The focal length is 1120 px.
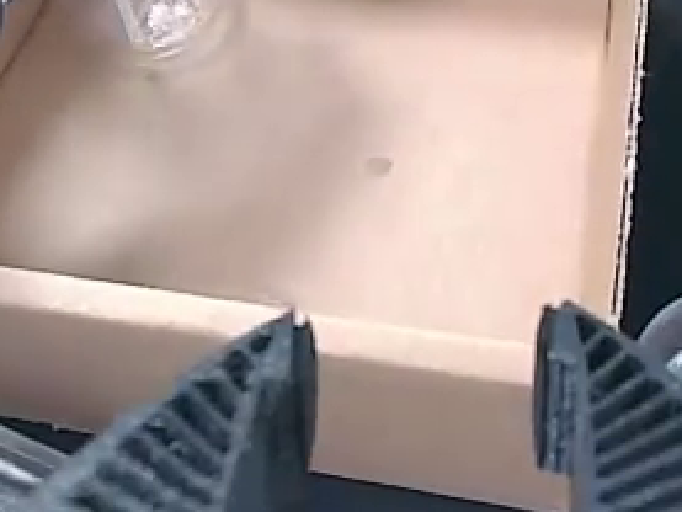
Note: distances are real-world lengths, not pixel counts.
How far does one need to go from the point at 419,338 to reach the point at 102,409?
7.4 cm

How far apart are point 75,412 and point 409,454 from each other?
0.219 feet

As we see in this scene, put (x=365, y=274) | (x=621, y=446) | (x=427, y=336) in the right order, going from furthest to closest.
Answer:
(x=365, y=274) > (x=427, y=336) > (x=621, y=446)

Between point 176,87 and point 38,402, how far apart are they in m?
0.09

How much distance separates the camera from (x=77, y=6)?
295 millimetres

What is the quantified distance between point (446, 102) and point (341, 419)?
0.322 ft

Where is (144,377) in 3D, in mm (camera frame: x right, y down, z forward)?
(-34, 21, 201)

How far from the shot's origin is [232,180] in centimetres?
26.1

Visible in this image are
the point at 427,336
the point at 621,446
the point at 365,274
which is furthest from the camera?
the point at 365,274

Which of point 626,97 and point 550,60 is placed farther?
point 550,60

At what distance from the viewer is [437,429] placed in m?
0.19

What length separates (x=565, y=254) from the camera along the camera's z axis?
9.54 inches

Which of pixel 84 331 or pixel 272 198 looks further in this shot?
pixel 272 198

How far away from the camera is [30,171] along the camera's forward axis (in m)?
0.27

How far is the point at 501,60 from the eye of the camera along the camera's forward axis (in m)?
0.27

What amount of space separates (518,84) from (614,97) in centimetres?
4.3

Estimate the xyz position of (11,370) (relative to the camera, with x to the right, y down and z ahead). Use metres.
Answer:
(-0.060, 0.021, 0.212)

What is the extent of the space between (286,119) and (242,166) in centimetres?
1.7

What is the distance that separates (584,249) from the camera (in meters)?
0.24

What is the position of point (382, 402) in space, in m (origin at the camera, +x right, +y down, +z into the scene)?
(0.007, 0.024, 0.186)

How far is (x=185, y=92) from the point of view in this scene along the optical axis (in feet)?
0.91

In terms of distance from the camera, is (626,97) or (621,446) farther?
(626,97)

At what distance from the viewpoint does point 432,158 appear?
0.26m
